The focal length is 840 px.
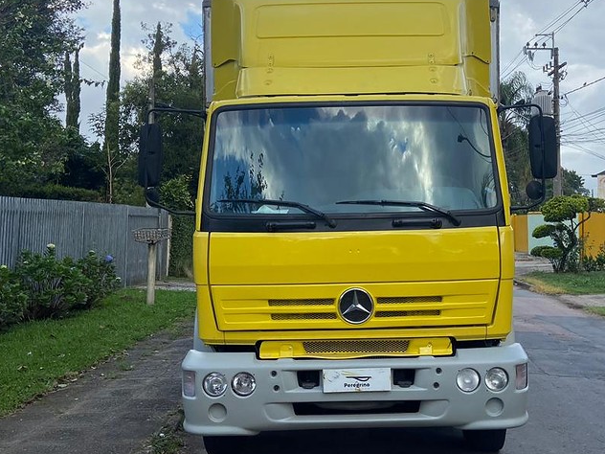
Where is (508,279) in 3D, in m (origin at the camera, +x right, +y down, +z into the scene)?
(1.29, 0.33, 5.16)

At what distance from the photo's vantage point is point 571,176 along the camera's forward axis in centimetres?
6898

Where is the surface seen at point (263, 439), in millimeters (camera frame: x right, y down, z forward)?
(-303, 1685, 6786)

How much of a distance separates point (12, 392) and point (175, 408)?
5.01ft

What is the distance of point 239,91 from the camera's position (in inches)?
232

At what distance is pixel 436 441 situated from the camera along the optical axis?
6.56m

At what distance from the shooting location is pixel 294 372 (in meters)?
5.20

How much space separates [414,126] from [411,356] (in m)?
1.51

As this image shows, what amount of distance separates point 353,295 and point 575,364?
5.66 meters

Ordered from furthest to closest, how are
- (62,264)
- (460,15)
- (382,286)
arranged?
(62,264), (460,15), (382,286)

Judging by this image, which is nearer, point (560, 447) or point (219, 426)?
point (219, 426)

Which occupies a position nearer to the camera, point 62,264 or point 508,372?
point 508,372

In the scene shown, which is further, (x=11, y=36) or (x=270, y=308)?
(x=11, y=36)

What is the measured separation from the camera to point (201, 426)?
529 centimetres

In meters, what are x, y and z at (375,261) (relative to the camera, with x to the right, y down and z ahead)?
(0.45, 0.21, 5.09)

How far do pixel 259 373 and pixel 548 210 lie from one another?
19.7 metres

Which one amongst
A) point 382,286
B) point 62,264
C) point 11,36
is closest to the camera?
point 382,286

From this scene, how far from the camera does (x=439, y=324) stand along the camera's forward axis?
5.18 m

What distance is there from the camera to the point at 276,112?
5647 mm

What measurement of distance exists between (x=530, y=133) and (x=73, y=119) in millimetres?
26542

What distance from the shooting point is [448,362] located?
16.9 feet

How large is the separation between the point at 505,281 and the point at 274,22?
2596mm

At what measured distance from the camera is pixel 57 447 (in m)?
6.17
